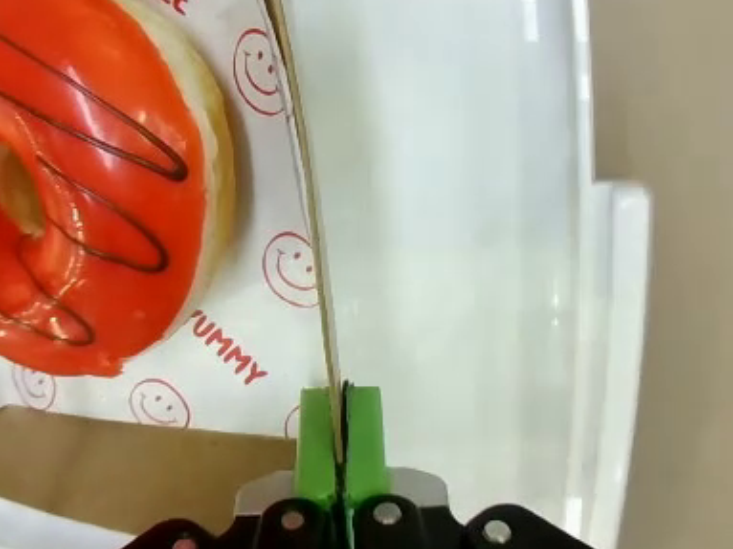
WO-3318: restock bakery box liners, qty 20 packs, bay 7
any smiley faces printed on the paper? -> Yes, there are red smiley faces printed on the white paper.
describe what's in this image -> A gripper with green fingertips pinches the thin edge of a cardboard box or tray lined with printed paper, with a glazed ring-shaped pastry on the paper and a white plastic surface alongside.
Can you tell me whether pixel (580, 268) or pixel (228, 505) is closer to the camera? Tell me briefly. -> Pixel (228, 505), by the look of it.
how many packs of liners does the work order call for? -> It calls for 20 packs.
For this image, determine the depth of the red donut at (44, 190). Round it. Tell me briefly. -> 12 centimetres from the camera.
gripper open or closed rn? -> Closed on a thin edge
